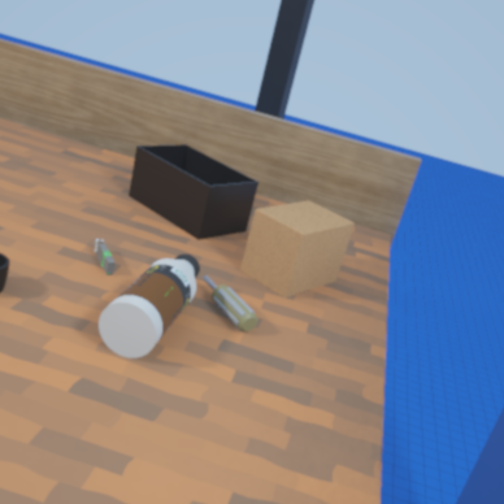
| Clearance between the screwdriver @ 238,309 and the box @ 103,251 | 9.5 cm |
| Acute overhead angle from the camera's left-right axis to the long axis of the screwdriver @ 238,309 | 58° |
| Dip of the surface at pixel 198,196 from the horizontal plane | 90° |
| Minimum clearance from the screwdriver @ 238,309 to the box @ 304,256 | 7.1 cm |
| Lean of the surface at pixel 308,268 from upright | 0° |
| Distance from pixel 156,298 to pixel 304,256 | 22.1 cm |
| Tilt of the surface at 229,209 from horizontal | 90° |
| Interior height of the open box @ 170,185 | 7.1 cm |
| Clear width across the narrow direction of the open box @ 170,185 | 8.7 cm |
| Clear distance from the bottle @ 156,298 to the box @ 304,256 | 9.2 cm |
